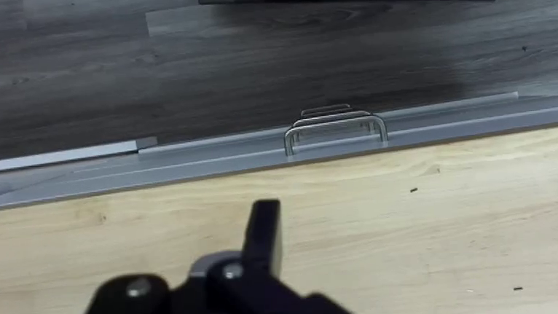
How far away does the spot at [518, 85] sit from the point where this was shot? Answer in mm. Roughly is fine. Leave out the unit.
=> 1317
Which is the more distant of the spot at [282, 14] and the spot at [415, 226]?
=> spot at [282, 14]
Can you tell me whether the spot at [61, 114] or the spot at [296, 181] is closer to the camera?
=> spot at [296, 181]
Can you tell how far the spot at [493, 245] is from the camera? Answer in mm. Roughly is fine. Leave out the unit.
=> 445
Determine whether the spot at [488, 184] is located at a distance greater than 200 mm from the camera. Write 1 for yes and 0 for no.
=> 1
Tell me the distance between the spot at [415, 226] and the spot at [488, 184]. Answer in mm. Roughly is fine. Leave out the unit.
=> 71
